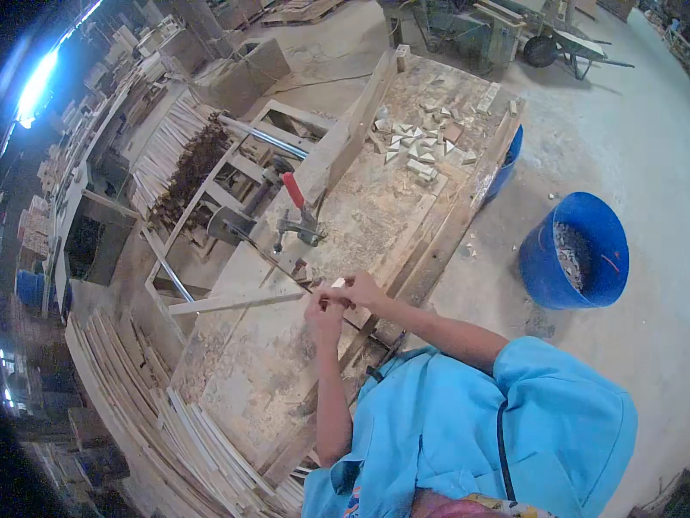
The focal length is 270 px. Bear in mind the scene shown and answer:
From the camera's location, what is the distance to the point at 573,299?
1.211 metres

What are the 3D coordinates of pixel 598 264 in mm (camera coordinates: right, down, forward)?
(1585, 59, 1097)

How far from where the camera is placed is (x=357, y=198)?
2.478 ft

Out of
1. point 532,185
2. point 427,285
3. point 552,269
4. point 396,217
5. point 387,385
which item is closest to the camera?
point 387,385

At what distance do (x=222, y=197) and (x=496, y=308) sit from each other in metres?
1.641

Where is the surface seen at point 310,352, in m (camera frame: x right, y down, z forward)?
(-0.099, 0.258, 0.700)

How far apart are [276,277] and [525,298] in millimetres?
1472

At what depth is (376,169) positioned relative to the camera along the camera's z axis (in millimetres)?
763

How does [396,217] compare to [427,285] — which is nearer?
[427,285]

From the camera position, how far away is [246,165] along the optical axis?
118.0cm

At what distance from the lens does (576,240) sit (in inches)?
47.11

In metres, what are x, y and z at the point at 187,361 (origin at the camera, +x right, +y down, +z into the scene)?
(-0.614, 0.393, 0.832)

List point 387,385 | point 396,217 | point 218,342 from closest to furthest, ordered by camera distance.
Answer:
point 387,385
point 396,217
point 218,342

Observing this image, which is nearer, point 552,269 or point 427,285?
point 427,285

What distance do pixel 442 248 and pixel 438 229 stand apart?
0.057m

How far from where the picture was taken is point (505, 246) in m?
1.488

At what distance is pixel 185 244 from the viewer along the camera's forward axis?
6.086 feet

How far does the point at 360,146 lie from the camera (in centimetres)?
77.9

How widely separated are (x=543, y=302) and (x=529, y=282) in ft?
0.556

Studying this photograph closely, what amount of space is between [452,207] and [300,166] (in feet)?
1.768

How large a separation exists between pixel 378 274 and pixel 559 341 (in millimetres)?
1494

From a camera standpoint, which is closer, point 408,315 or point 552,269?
point 408,315

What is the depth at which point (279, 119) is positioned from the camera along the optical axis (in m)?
1.338
